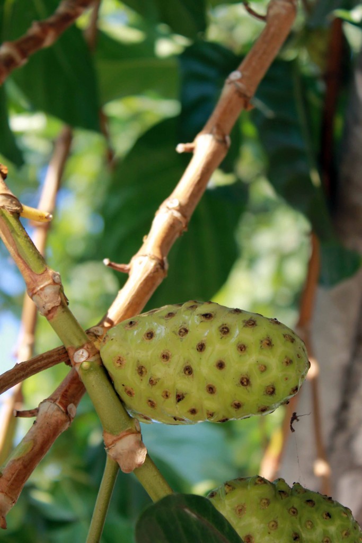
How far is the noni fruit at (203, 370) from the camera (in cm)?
65.8
